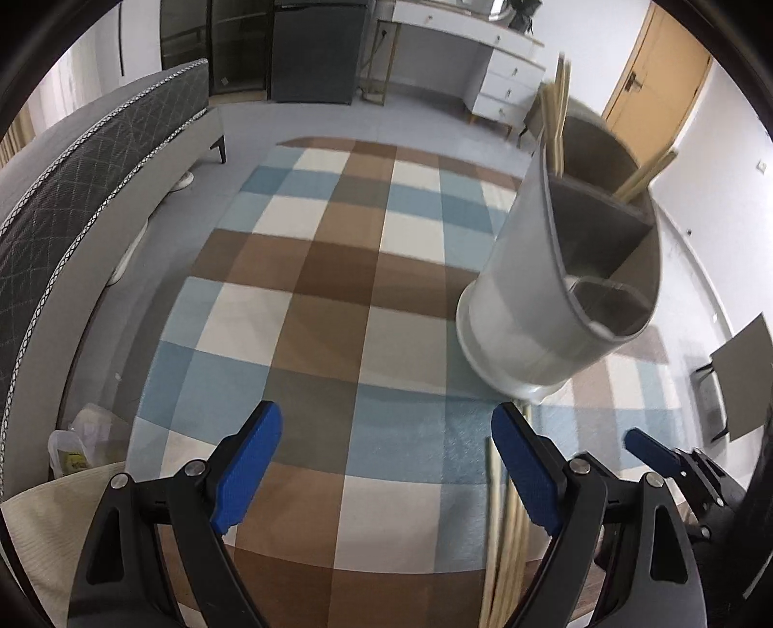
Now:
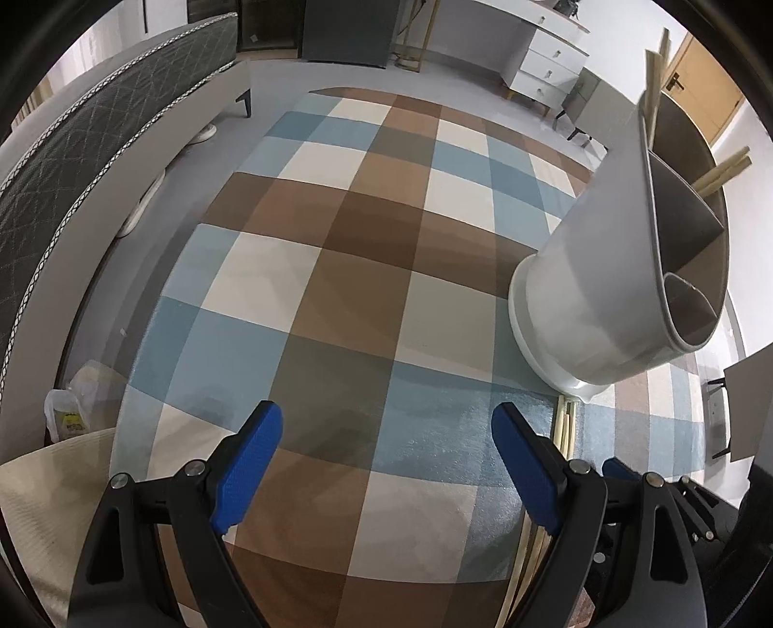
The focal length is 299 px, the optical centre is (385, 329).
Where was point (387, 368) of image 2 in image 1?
[353, 390]
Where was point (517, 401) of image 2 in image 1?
[471, 408]
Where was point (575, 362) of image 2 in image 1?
[521, 368]
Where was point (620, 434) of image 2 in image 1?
[584, 430]
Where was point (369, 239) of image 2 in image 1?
[332, 282]
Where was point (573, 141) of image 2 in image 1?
hidden
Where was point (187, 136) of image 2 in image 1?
[167, 185]
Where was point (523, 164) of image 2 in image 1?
[474, 194]
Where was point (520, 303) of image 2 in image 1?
[464, 323]
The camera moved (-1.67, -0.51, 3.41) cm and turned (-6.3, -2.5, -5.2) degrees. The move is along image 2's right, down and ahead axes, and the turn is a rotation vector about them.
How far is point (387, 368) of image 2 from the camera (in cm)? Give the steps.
Match in image 1: (353, 390)
Lens distortion: small
Without the rotation = (353, 390) rotated by (6.3, 2.5, 5.2) degrees = (363, 354)
Parallax in x = 363 - 387 = -24 px
Pixels from centre = 363 - 385 = -22 px
Depth = (focal length · move right - pixels from centre · move ahead) / parallax = (299 · (-1.67) - (-22) · 3.41) / (-24) = (-499.33 - (-75.02)) / (-24) = -424.31 / (-24) = 17.7 cm
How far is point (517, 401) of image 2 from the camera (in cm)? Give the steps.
Match in image 1: (471, 408)
Lens distortion: too large to triangulate
Depth ≈ 17.4 cm
